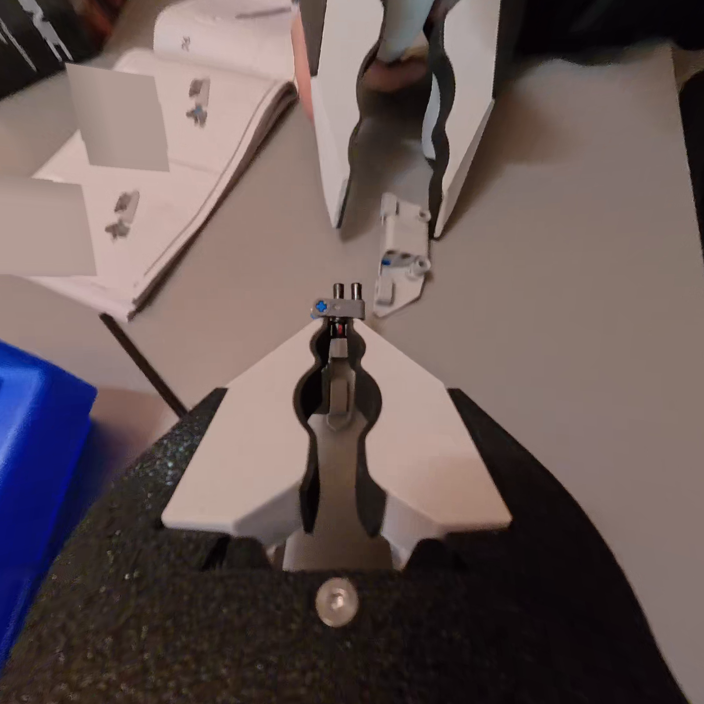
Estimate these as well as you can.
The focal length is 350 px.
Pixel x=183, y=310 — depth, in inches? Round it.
Roughly 7 inches.

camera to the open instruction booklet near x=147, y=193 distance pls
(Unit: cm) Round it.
Estimated at 22 centimetres.

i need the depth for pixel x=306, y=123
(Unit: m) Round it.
Approximately 0.24 metres.

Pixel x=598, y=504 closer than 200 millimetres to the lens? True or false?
True.

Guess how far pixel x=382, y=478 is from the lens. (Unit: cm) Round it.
Depth: 7 centimetres.

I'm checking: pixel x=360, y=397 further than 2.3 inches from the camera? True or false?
True.

